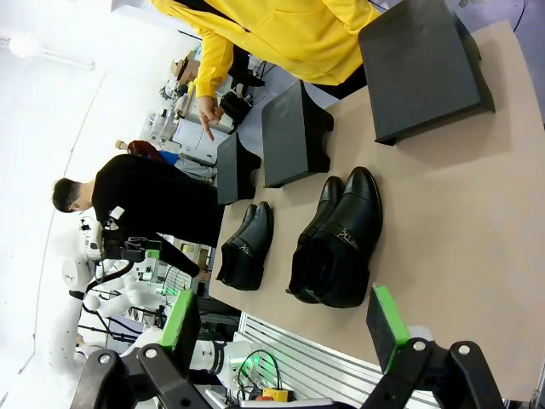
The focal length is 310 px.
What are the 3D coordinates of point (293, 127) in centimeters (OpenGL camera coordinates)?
(5.0, 20.6, -74.9)

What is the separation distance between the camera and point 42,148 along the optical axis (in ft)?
14.345

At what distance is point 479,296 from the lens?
337 millimetres

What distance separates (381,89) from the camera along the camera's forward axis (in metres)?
0.502

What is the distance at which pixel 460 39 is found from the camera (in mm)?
353

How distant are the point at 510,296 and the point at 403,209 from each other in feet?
0.802

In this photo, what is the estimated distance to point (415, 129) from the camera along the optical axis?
458 mm

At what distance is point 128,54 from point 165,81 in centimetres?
105.9

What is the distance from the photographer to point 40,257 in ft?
14.266

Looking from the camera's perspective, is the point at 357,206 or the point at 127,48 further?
the point at 127,48

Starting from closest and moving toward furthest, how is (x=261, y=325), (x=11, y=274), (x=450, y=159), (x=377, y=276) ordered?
(x=450, y=159)
(x=377, y=276)
(x=261, y=325)
(x=11, y=274)

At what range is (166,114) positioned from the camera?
496.1 cm

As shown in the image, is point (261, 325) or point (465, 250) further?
point (261, 325)

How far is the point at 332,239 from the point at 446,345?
0.257m

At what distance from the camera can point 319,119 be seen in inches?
29.20

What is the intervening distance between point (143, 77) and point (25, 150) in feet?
8.585

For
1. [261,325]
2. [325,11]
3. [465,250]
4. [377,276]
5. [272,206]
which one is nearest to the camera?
[465,250]

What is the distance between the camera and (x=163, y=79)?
5230 mm

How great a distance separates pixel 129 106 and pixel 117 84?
1.735ft

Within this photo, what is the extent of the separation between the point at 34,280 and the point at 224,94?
184.03 inches

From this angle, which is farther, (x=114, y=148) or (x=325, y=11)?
(x=114, y=148)

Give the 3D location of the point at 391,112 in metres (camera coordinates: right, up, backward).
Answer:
(0.202, 0.166, -0.484)

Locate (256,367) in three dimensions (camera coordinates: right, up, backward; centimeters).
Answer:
(-5.9, -56.4, -100.6)
